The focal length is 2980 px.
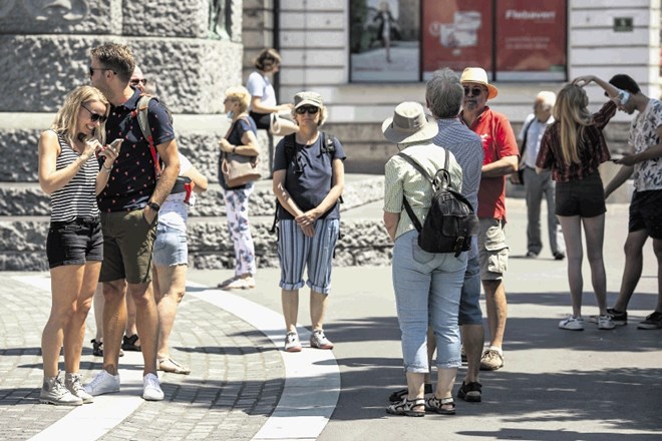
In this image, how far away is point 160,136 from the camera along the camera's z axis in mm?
16203

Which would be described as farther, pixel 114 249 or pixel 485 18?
pixel 485 18

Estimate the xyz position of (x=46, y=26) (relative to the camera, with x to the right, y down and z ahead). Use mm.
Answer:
(-2776, -1895, 29094)

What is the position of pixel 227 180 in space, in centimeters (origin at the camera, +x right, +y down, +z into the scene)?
(-89, -34, 2566)

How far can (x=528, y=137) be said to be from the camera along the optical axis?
31.9 meters

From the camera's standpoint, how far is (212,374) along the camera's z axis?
58.5 feet

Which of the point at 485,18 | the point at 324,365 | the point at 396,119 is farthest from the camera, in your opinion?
the point at 485,18

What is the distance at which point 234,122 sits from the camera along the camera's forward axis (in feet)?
84.2

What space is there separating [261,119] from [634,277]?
1042 cm

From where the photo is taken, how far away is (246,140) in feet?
83.7

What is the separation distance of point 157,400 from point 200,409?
1.49 feet

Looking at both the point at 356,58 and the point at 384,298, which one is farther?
the point at 356,58

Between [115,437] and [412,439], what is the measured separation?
143cm

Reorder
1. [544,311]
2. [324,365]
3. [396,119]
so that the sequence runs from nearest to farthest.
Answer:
[396,119]
[324,365]
[544,311]

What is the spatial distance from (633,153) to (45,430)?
7984 mm

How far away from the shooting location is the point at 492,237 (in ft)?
59.2

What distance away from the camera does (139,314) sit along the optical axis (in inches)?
645

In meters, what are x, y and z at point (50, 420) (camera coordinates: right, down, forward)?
(-1.41, 1.00, 14.95)

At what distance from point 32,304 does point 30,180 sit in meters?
6.01

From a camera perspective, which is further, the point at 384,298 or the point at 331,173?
the point at 384,298

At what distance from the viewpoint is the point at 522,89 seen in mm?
56031

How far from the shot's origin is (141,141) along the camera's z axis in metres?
16.3

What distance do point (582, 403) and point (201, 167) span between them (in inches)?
531
